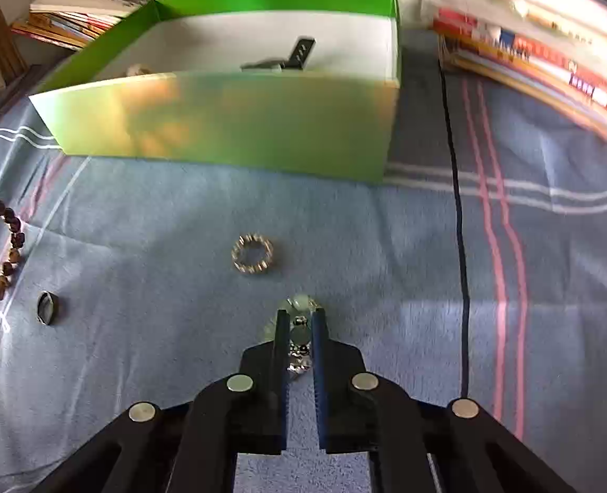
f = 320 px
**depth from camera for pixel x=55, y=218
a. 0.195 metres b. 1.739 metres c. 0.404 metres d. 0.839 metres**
a

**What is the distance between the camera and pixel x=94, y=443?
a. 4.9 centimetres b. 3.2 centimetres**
a

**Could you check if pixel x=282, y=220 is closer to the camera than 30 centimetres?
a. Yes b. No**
a

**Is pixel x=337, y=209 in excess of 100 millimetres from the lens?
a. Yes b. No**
a

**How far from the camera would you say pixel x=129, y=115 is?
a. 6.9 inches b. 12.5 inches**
a

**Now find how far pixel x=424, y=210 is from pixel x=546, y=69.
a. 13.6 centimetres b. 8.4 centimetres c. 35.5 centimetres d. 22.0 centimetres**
d

